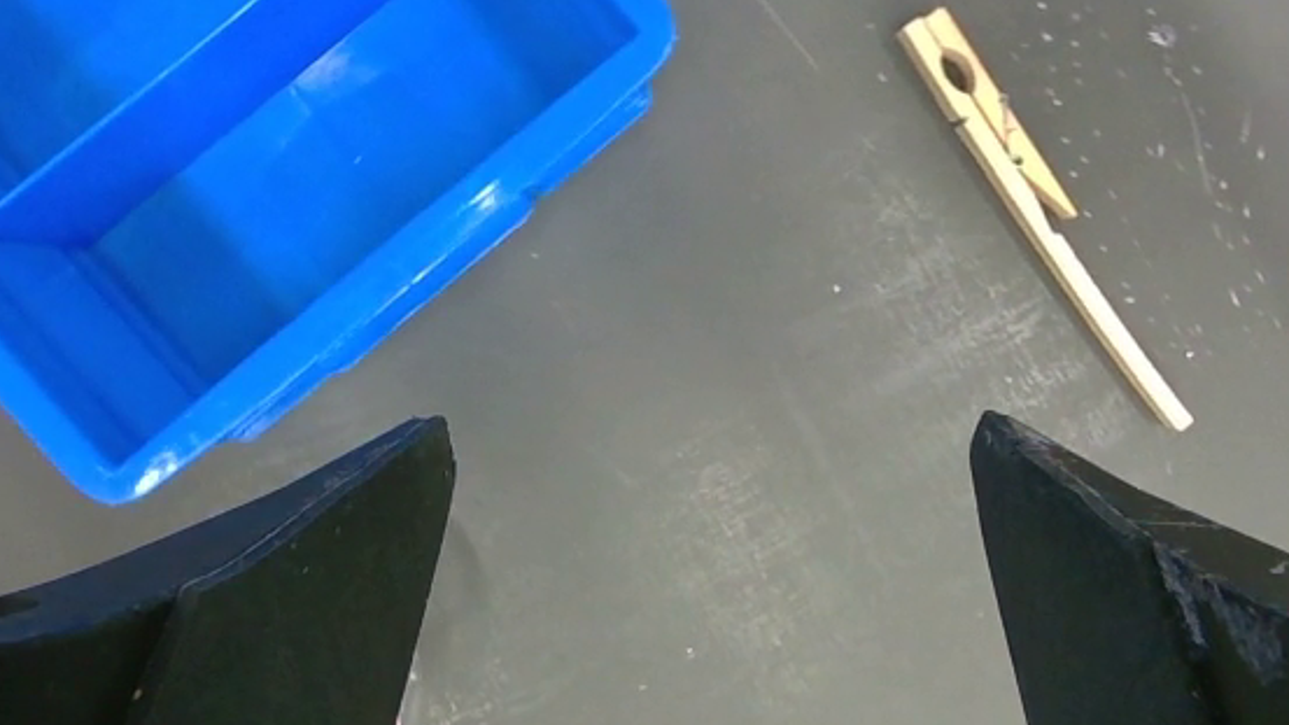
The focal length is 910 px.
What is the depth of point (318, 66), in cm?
31.2
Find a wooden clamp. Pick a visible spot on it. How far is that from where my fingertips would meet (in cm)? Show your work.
Where the fingertips would meet: pixel (707, 440), depth: about 14.9 cm
Wooden clamp: pixel (935, 43), depth: about 31.9 cm
Forward = object depth - fingertip depth = 31.9 - 14.9 = 17.0 cm
Right of the fingertips: about 8.1 cm
Down from the fingertips: about -11.7 cm
Total distance = sqrt(forward^2 + right^2 + down^2) = sqrt(17.0^2 + 8.1^2 + (-11.7)^2) = 22.2 cm
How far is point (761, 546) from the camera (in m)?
0.33
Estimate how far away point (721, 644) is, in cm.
33.3
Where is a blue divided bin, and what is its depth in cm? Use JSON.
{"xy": [287, 24], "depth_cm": 27.8}
